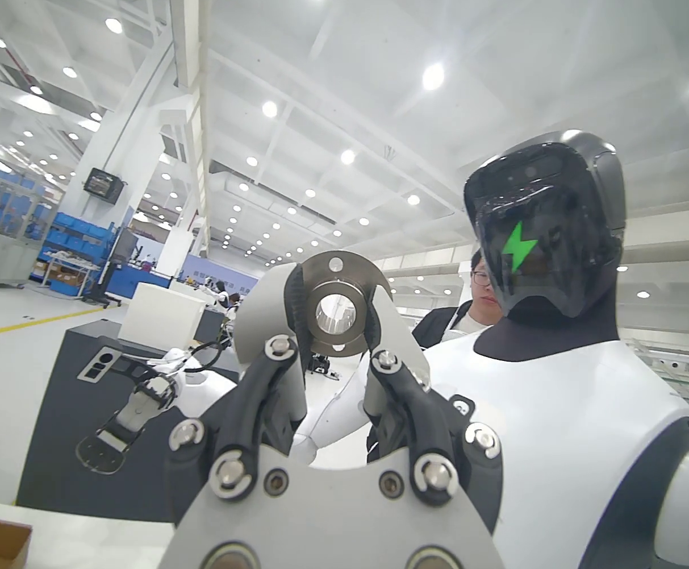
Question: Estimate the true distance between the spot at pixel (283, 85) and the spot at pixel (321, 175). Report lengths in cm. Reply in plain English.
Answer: Straight-line distance, the spot at pixel (283, 85) to the spot at pixel (321, 175): 219.1cm.

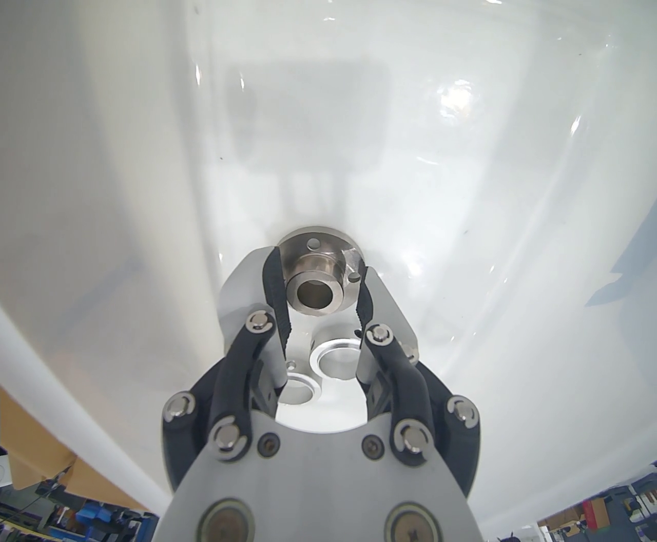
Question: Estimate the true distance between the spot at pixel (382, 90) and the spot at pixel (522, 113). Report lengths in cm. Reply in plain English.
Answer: Straight-line distance, the spot at pixel (382, 90) to the spot at pixel (522, 113): 6.3cm.

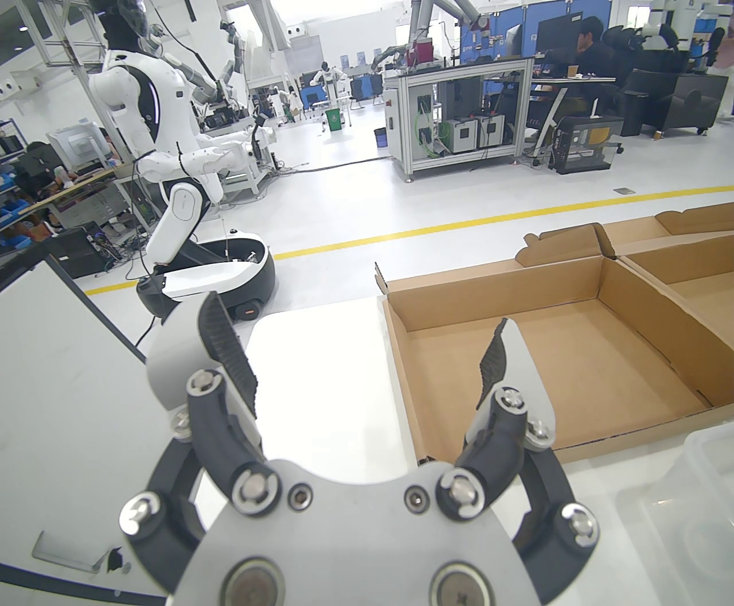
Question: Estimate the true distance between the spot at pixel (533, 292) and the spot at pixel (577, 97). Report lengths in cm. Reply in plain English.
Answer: Straight-line distance, the spot at pixel (533, 292) to the spot at pixel (577, 97): 338.7cm.

